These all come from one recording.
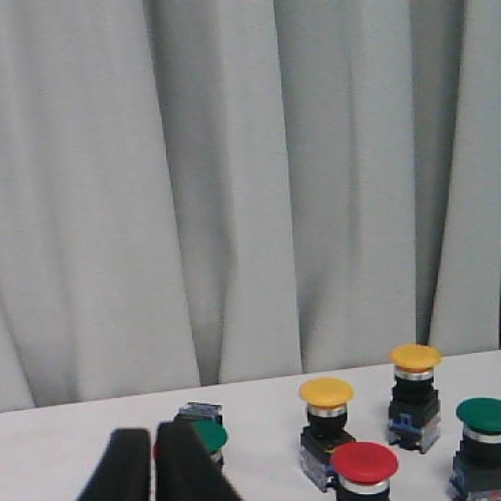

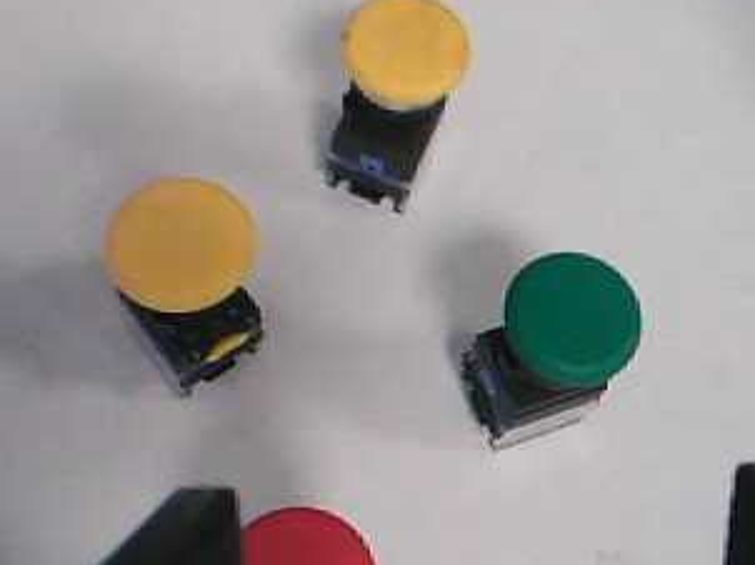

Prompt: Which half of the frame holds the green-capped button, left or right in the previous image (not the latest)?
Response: right

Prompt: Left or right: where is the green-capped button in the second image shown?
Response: right

